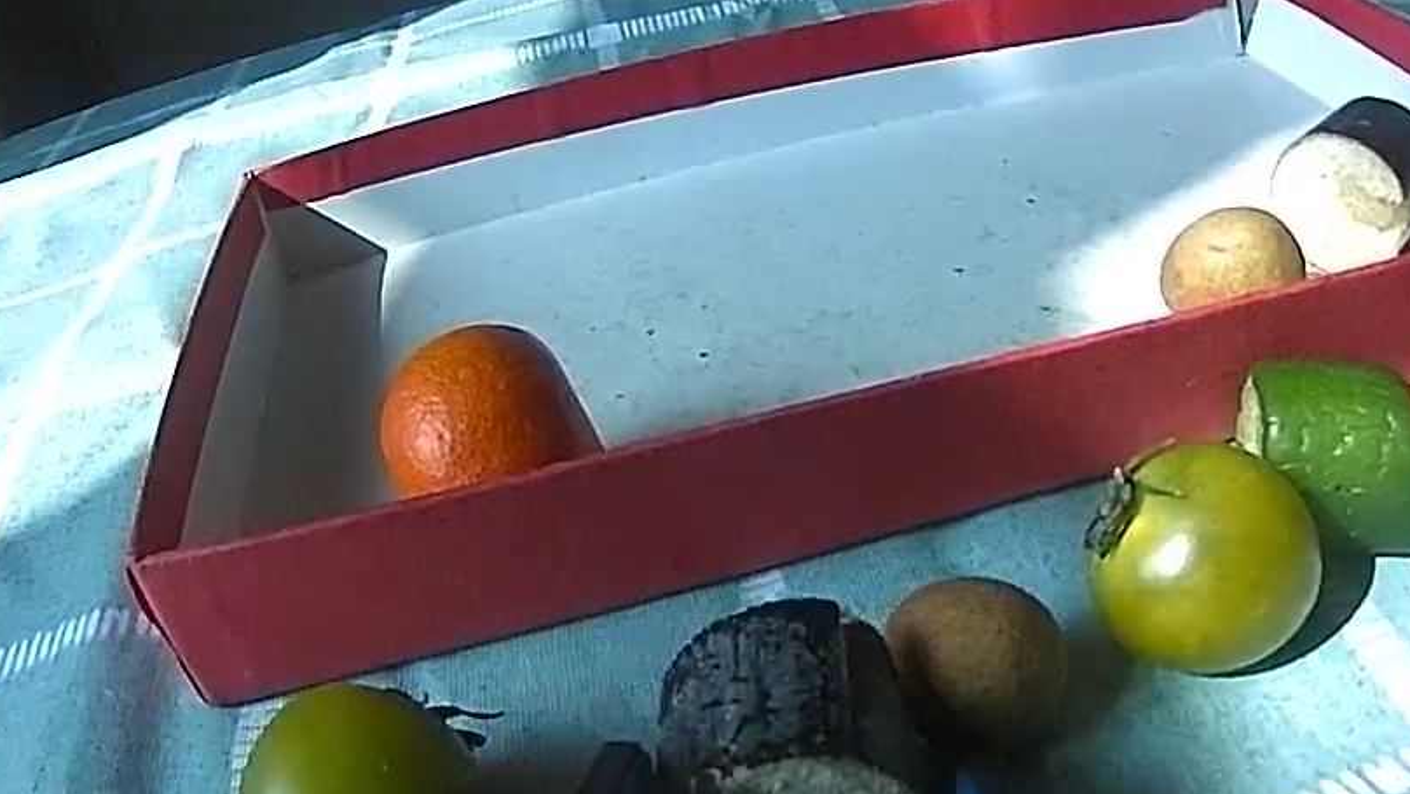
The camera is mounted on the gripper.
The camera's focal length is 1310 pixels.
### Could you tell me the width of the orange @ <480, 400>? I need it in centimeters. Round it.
3

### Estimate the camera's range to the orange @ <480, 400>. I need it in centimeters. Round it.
21

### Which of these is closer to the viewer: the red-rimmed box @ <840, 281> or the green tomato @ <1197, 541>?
green tomato

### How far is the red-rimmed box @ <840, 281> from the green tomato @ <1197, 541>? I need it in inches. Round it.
6

